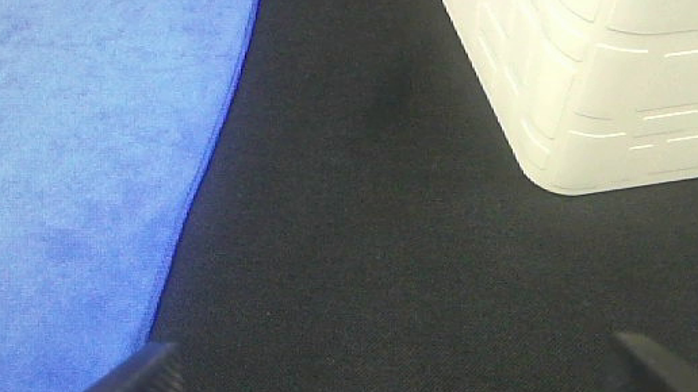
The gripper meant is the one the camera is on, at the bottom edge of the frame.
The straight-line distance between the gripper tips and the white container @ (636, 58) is thirty centimetres.
